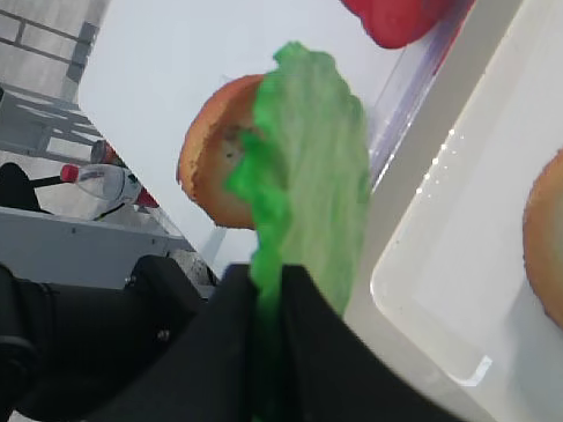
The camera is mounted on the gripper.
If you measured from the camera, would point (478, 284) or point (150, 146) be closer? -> It looks like point (478, 284) is nearer.
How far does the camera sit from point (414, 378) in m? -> About 0.289 m from the camera.
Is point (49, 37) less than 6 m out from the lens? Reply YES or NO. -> YES
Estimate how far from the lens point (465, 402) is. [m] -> The depth is 0.272 m.
